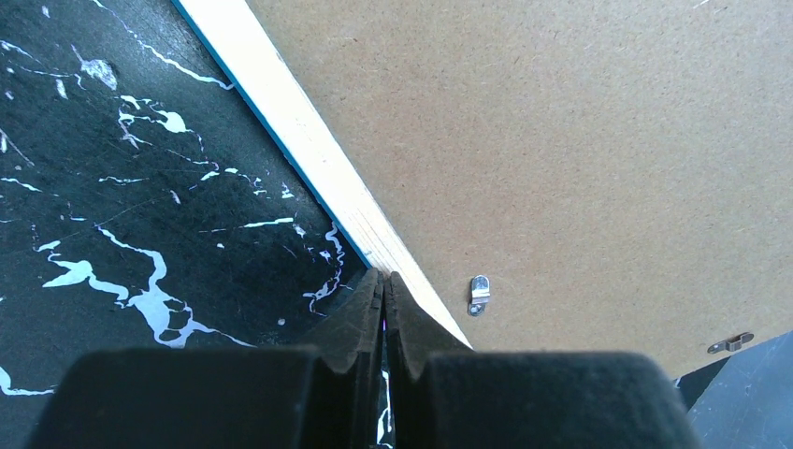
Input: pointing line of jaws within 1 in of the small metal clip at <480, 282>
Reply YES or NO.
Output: NO
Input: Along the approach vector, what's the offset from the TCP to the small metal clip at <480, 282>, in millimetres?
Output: 19 mm
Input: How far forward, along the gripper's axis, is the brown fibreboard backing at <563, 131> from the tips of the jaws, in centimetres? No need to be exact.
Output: 6 cm
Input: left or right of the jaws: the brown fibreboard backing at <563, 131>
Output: right
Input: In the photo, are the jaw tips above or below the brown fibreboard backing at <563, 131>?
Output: below
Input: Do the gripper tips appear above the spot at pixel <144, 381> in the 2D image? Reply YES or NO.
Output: YES
